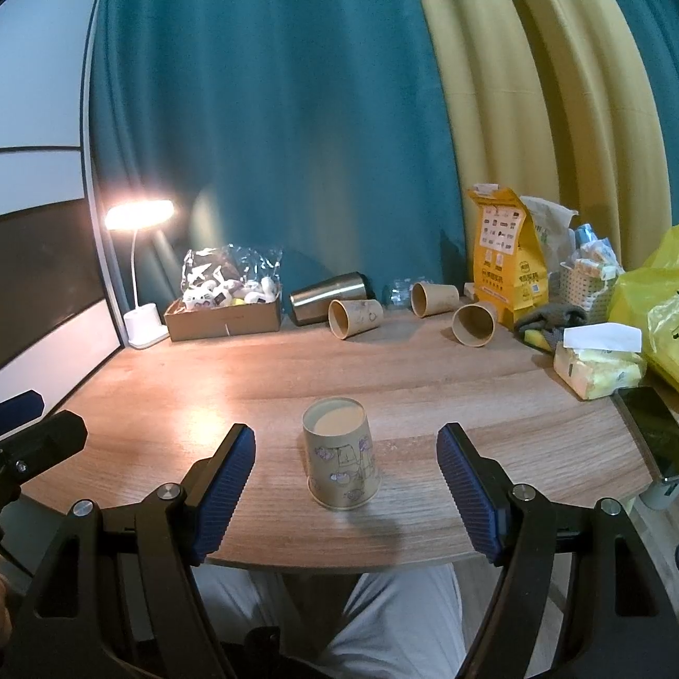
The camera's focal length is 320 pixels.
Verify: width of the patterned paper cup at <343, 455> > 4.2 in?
no
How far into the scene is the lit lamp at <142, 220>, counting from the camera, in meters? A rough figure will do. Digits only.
0.54
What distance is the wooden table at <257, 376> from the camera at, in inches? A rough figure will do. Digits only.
19
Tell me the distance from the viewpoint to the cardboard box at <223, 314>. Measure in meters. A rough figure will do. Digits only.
0.62
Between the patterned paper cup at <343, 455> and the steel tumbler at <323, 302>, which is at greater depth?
steel tumbler
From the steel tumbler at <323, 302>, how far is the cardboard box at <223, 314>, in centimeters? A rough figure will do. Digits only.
21
